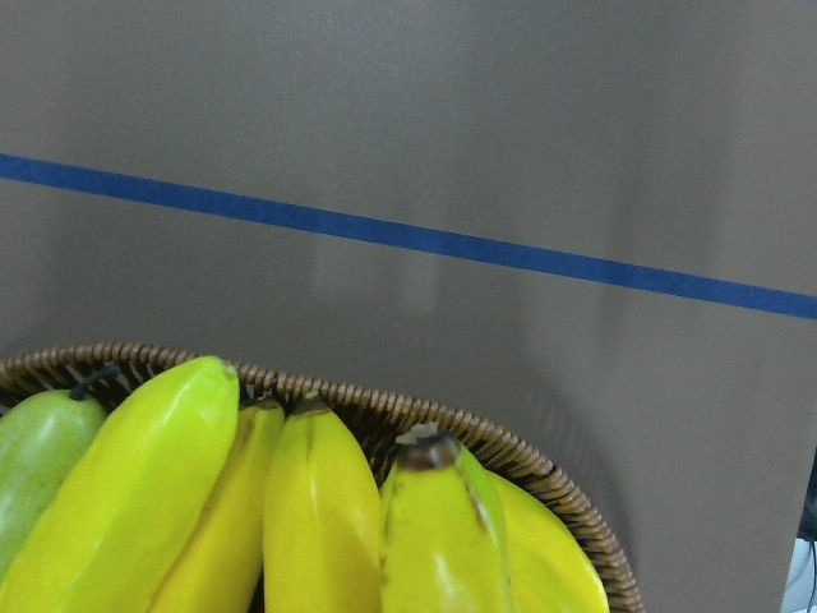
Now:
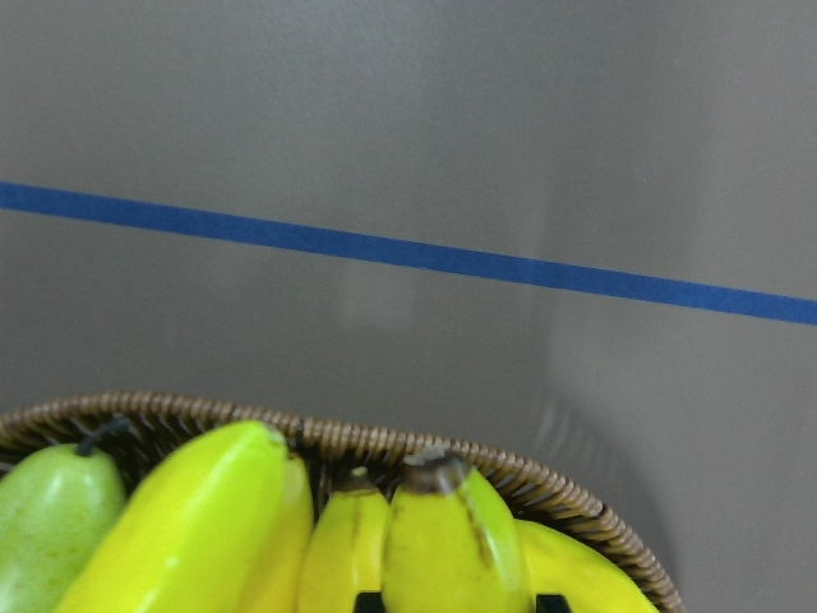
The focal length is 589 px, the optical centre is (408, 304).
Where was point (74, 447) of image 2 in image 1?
[68, 392]
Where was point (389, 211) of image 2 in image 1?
[368, 193]
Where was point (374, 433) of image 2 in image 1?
[342, 388]
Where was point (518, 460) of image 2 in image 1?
[476, 419]
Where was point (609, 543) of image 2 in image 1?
[560, 502]
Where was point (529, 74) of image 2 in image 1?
[499, 73]
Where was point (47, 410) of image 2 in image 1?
[46, 357]
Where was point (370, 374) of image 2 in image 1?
[346, 344]
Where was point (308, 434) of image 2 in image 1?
[281, 386]
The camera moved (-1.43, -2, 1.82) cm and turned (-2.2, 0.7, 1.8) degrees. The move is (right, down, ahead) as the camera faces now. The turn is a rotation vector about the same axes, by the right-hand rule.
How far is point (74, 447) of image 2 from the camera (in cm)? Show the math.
In image 1: (68, 392)
Lens distortion: small
With the camera's turn undone = (68, 392) rotated by (2.2, -0.7, -1.8) degrees = (63, 380)
Shift in y = 380 - 447 = -67 px
Pixels from centre = 380 - 304 = 76 px
Depth = (focal length × move down - pixels from centre × move ahead) / shift = (589 × (-2) - 76 × 1.82) / (-67) = (-1178 - 138.32) / (-67) = -1316.32 / (-67) = 19.6 cm
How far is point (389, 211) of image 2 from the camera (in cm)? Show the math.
In image 1: (368, 193)
Lens distortion: small
With the camera's turn undone = (368, 193) rotated by (2.2, -0.7, -1.8) degrees = (357, 171)
Shift in y = 171 - 211 = -40 px
Pixels from centre = 171 - 304 = -133 px
Depth = (focal length × move down - pixels from centre × move ahead) / shift = (589 × (-2) - (-133) × 1.82) / (-40) = (-1178 - (-242.06)) / (-40) = -935.94 / (-40) = 23.4 cm
